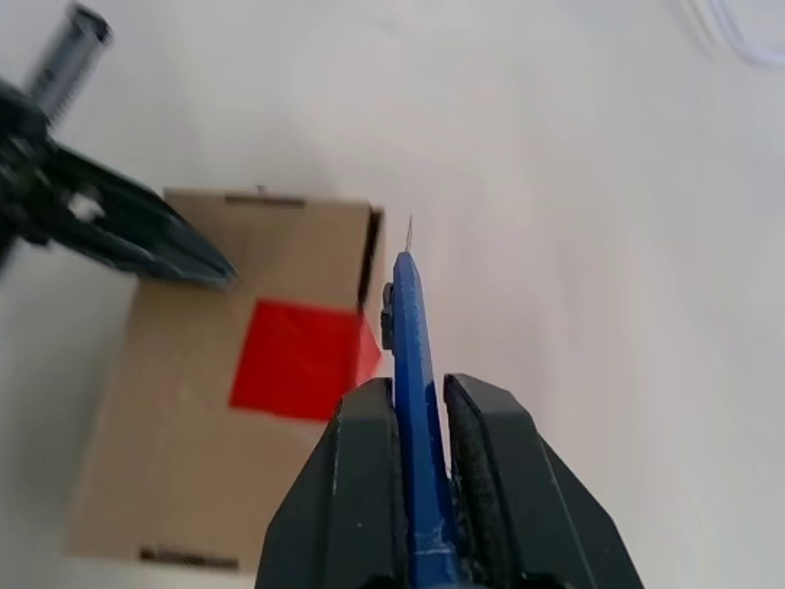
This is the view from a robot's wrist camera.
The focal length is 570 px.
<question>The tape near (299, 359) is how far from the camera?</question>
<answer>20.9 centimeters</answer>
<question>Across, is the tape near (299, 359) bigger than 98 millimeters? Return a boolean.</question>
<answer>False</answer>
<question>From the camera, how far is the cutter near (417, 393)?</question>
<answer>8.5 centimeters</answer>
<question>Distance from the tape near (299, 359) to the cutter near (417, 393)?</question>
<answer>12.8 centimeters</answer>
